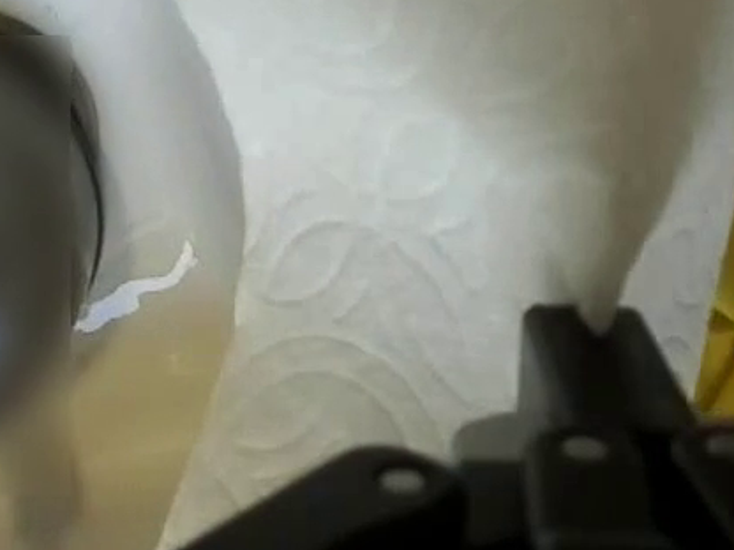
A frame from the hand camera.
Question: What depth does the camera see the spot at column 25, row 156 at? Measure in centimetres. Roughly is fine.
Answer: 53 cm.

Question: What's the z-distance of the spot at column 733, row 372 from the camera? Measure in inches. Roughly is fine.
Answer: 18 in.

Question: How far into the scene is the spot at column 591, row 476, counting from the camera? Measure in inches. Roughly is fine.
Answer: 5 in.

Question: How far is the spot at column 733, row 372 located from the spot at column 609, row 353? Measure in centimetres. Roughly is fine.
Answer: 31 cm.

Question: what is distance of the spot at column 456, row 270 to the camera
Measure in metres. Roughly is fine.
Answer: 0.18 m.

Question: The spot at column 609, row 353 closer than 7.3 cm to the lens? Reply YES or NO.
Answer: NO.

